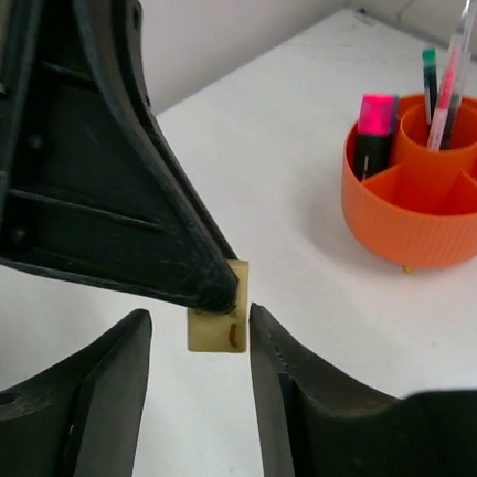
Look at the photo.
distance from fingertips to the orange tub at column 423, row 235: 10.1 inches
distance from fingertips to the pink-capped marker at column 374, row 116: 11.7 inches
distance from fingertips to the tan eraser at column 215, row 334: 0.3 inches
